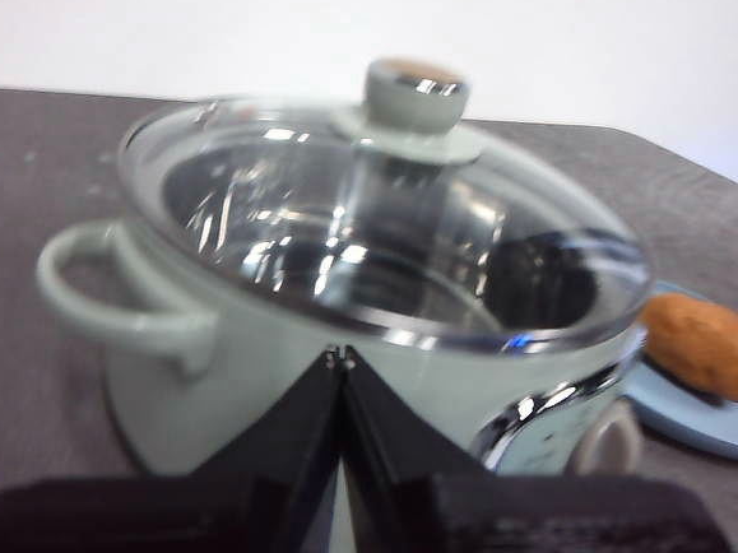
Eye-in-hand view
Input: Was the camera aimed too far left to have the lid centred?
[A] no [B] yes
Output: [B] yes
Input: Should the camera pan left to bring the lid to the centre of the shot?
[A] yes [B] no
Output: [B] no
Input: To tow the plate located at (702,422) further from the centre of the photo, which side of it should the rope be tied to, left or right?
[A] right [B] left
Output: [A] right
